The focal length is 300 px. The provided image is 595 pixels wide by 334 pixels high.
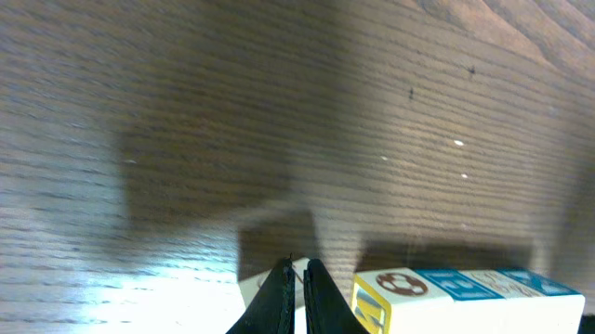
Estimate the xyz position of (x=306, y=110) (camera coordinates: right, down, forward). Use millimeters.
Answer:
(3, -23, 121)

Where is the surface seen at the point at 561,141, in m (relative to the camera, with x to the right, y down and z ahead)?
(0.157, -0.016, 0.179)

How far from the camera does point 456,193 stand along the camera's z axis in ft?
0.507

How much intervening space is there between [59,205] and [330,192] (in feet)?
0.316

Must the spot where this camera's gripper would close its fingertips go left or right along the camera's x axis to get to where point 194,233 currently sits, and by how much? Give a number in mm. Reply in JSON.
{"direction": "left", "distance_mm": 38}

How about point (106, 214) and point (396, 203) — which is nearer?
point (106, 214)

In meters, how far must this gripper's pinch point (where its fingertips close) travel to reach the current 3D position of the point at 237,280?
0.036

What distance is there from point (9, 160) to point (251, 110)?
0.248 ft

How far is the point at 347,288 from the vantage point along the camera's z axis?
0.139 metres

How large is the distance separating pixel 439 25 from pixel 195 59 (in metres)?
0.109

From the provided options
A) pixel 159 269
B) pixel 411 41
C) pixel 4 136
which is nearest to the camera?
pixel 4 136

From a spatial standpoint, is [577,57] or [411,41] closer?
[411,41]

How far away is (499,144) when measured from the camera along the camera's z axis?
0.161m

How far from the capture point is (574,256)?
0.654 ft

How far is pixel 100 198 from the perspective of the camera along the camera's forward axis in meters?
0.100

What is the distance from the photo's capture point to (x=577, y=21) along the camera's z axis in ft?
0.553

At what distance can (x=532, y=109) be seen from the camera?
16.6cm

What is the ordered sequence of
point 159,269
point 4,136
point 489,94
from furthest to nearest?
1. point 489,94
2. point 159,269
3. point 4,136

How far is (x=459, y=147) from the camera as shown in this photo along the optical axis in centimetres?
15.1

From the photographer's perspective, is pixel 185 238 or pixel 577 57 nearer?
pixel 185 238

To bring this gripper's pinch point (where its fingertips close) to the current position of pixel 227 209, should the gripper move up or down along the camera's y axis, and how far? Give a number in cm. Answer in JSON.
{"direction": "up", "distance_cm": 1.8}

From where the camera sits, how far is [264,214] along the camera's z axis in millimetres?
120

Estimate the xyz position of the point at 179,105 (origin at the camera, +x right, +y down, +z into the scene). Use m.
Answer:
(-0.042, -0.022, 0.104)

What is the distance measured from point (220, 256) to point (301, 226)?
0.113 ft

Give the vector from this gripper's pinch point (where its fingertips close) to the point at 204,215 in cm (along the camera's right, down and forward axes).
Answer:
(-3.4, -1.6, 1.7)

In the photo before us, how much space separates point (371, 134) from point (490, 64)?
0.077m

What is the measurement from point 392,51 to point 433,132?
0.043 m
